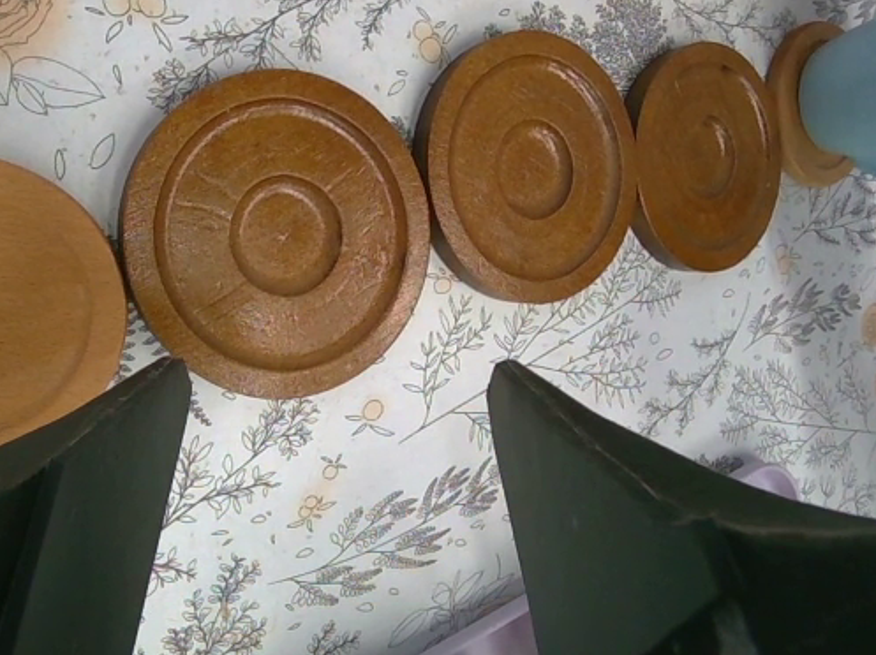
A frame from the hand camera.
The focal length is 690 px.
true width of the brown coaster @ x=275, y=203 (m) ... 0.107
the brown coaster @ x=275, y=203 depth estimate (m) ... 0.229
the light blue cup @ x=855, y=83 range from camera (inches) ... 13.0
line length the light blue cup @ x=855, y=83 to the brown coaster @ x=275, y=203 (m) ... 0.298
